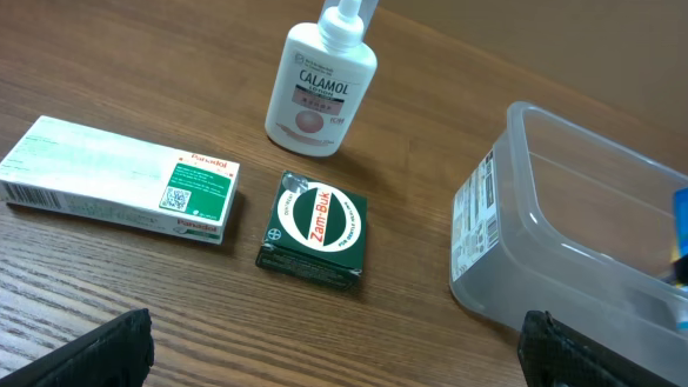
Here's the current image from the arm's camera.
What's the depth of the spot at pixel <106, 220> in this frame?
219 millimeters
What's farther from the viewpoint: the spot at pixel <448, 111> or the spot at pixel <629, 169>?
the spot at pixel <448, 111>
Based on this photo, what's the distance between the spot at pixel <238, 8> and the spot at pixel <98, 277>?
334 millimeters
Can you tell if the spot at pixel <442, 358> is closer to the camera than the spot at pixel <238, 8>?
yes
The spot at pixel <447, 304> is how far from the camera?
266 millimeters
In this picture, how far from the camera is the spot at pixel <98, 277>?
200 millimeters
